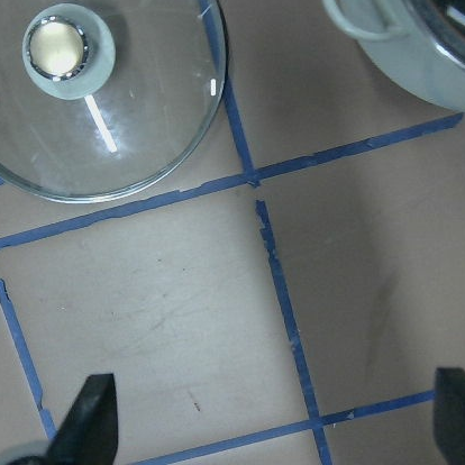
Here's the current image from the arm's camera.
Input: Would the gripper have to move left or right to meet the lid at x=138, y=72?
Output: left
Input: Would the gripper have to move left or right to meet the pot at x=397, y=61?
Output: right
Input: What distance is the pot at x=397, y=61 from the camera at, in inches?
Output: 13.7
Input: From the tips of the fingers, how far forward along the approach axis is the lid at x=138, y=72, in inches?
Output: 11.2
